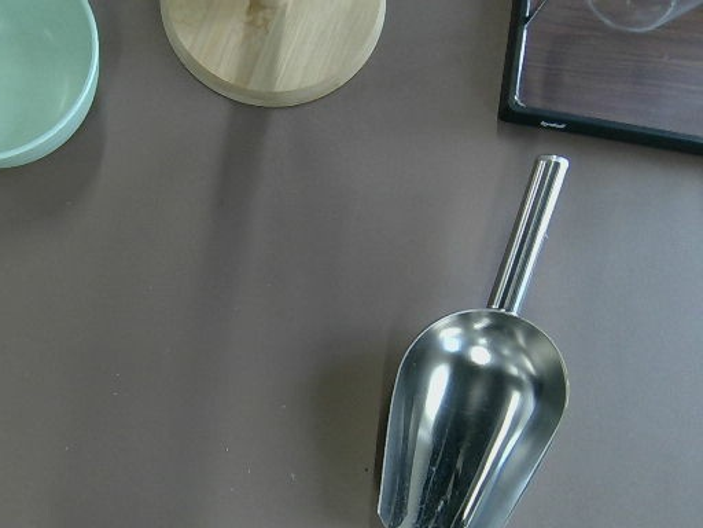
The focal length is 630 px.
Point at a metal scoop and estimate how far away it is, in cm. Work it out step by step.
Position in the image: (481, 385)
Edge pixels: (429, 326), (568, 384)
Size in pixels = sqrt((568 - 429)**2 + (384 - 326)**2) = 151 px
True size ~ 8.4 cm
Distance from the camera = focal length * true size / size in pixels = 630 * 8.4 / 151 = 35.0 cm
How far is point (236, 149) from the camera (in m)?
0.42
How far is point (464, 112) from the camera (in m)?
0.42
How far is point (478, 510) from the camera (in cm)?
37.2
